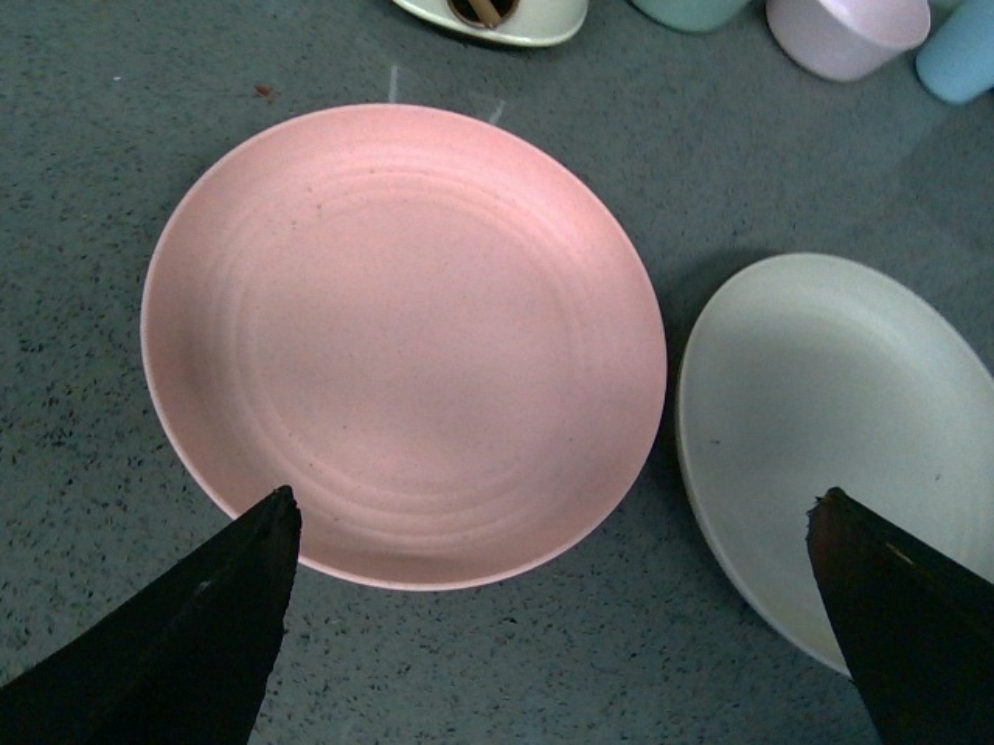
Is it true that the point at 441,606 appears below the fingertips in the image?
Yes.

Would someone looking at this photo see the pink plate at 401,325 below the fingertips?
No.

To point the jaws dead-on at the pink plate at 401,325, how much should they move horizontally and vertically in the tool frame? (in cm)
Go 5.2 cm to the left and 5.1 cm down.

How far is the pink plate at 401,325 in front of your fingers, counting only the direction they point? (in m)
Approximately 0.183 m.

